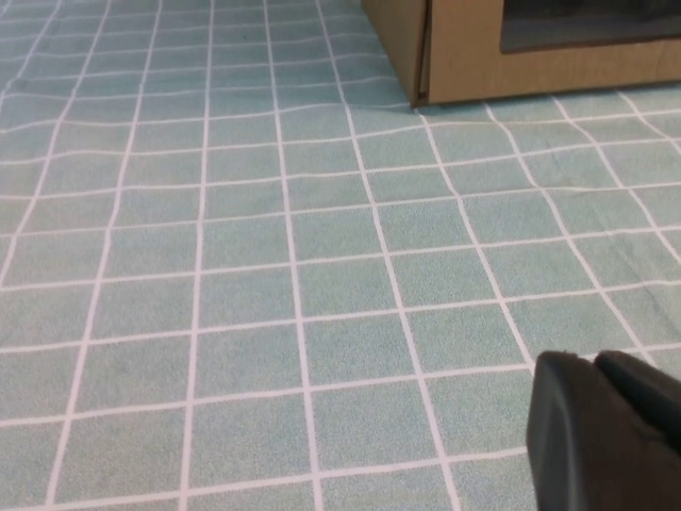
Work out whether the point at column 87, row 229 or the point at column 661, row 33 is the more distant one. The farther one is the point at column 661, row 33.
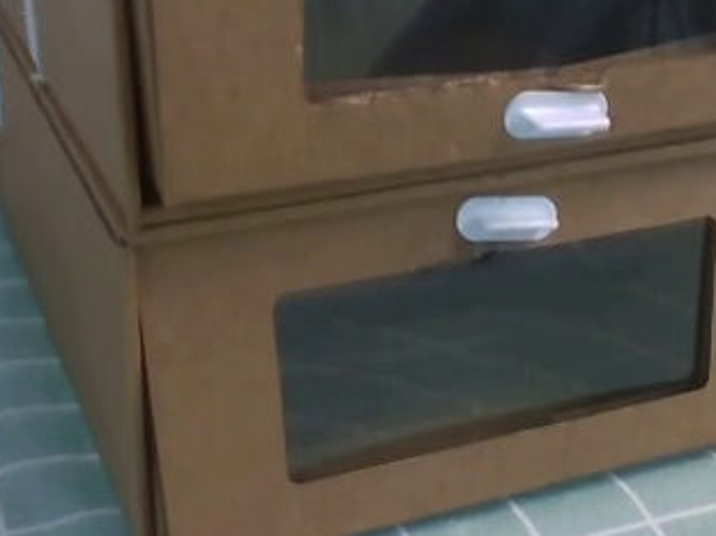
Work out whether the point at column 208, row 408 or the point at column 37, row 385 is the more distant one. The farther one is the point at column 37, row 385.
